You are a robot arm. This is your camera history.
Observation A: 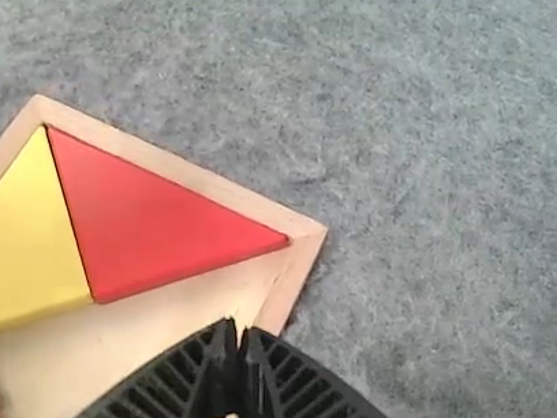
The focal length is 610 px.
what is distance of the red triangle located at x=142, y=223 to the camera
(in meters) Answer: 0.214
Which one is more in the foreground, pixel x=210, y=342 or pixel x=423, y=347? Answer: pixel x=210, y=342
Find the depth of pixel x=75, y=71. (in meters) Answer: 0.248
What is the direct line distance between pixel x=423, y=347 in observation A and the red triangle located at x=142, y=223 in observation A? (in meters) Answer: 0.107
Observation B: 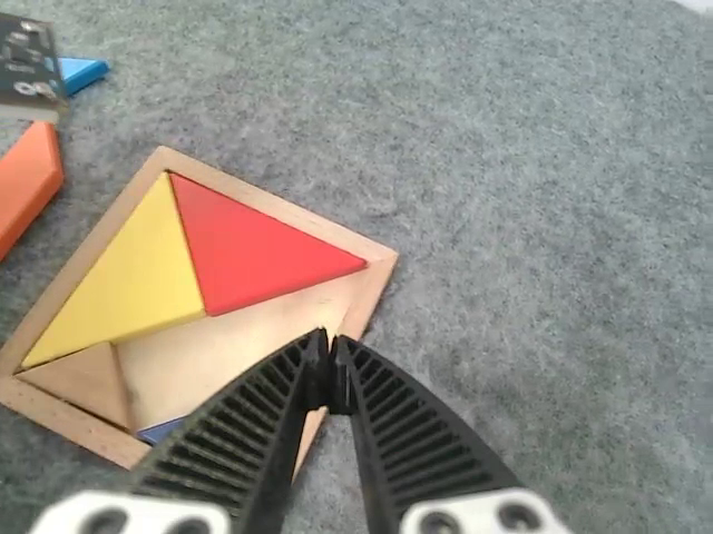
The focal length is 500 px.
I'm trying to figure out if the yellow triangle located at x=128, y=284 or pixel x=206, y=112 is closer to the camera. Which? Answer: yellow triangle located at x=128, y=284
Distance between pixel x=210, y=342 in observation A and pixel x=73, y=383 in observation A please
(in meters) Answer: 0.091
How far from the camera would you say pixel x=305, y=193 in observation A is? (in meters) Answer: 0.235
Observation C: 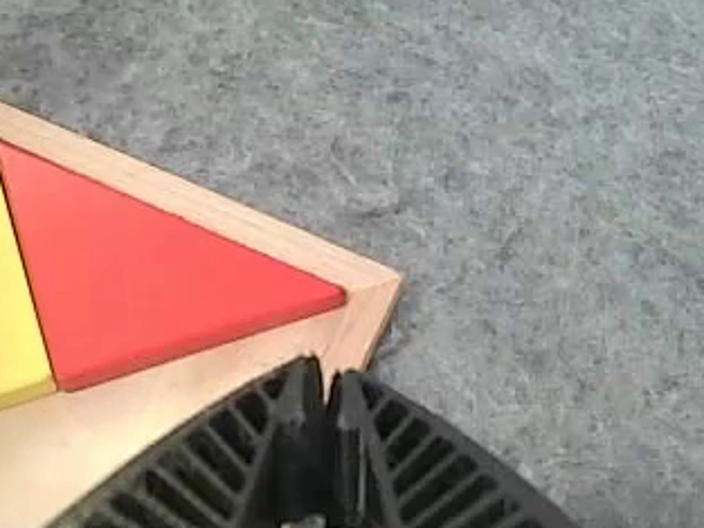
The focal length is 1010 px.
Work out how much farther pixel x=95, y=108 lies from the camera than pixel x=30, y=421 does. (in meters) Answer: 0.044
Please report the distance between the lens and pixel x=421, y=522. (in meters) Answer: 0.103
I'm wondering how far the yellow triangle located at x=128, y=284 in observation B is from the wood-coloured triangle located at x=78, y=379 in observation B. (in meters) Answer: 0.040
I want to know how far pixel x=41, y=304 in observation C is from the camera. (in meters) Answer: 0.240
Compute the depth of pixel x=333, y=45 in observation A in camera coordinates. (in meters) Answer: 0.266
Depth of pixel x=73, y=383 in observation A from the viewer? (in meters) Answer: 0.196
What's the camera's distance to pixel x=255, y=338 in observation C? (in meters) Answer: 0.245
